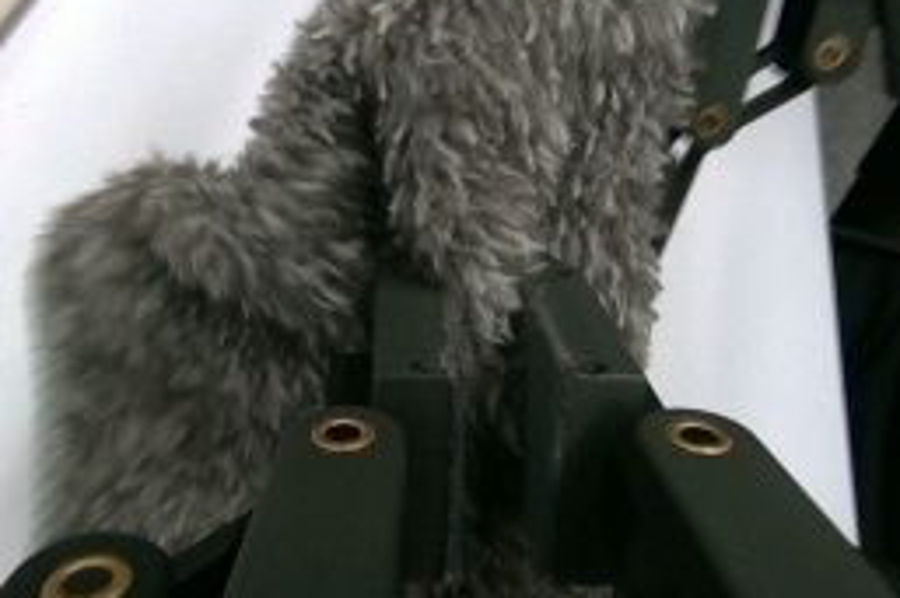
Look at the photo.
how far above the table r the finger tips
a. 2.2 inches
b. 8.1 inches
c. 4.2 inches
c
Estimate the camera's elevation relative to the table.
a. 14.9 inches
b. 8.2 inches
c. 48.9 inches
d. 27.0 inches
b
